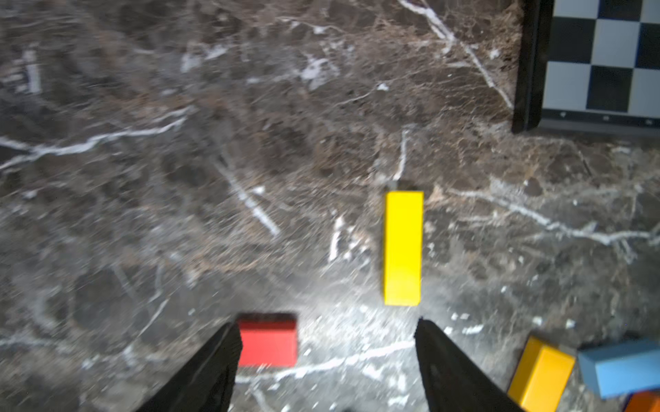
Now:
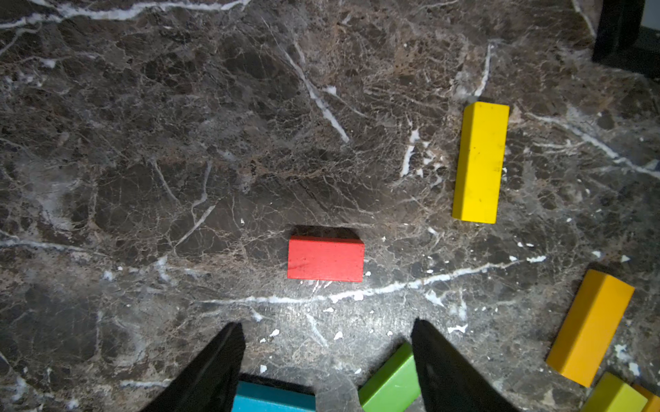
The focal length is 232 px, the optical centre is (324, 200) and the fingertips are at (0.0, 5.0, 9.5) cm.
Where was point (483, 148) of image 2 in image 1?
[399, 235]
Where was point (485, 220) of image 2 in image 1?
[411, 302]
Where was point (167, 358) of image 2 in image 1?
out of view
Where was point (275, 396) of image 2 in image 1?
out of view
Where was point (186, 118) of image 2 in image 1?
[138, 228]
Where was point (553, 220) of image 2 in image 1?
[486, 291]
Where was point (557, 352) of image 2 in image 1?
out of view
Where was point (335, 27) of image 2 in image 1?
[256, 134]
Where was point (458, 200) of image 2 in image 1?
[383, 283]
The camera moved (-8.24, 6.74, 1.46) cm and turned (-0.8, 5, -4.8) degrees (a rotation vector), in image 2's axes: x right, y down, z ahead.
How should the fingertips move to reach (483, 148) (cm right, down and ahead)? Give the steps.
Match in image 1: (399, 235)
Lens distortion: small
With the camera's turn undone = (399, 235) rotated by (0.8, -5, 4.8) degrees = (374, 236)
Parallax in x = 374 - 483 = -109 px
Pixels from centre = 374 - 324 = 50 px
Depth = (focal length * move right - pixels from centre * move ahead) / parallax = (232 * (-8.24) - 50 * 1.46) / (-109) = (-1911.68 - 73) / (-109) = -1984.68 / (-109) = 18.2 cm
Right of the camera: about 12.5 cm
Down from the camera: about -3.8 cm
Offset = (right, down, depth) - fingertips = (12.5, -3.8, 18.2) - (0.0, 5.0, 9.5) = (12.5, -8.8, 8.7) cm
Between the fingers? no
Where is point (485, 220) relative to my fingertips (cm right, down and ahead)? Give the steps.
Match in image 1: (411, 302)
Lens distortion: small
With the camera's turn undone = (411, 302) rotated by (0.8, -5, 4.8) degrees = (380, 301)
Parallax in x = 380 - 485 = -105 px
Pixels from centre = 380 - 324 = 56 px
Depth = (focal length * move right - pixels from centre * move ahead) / parallax = (232 * (-8.24) - 56 * 1.46) / (-105) = (-1911.68 - 81.76) / (-105) = -1993.44 / (-105) = 19.0 cm
Right of the camera = (x - centre x) * depth / focal length = (485 - 324) * 19.0 / 232 = 13.2 cm
Down from the camera = (y - centre y) * depth / focal length = (220 - 200) * 19.0 / 232 = 1.6 cm
Offset = (right, down, depth) - fingertips = (13.2, 1.6, 19.0) - (0.0, 5.0, 9.5) = (13.2, -3.4, 9.5) cm
Between the fingers? no
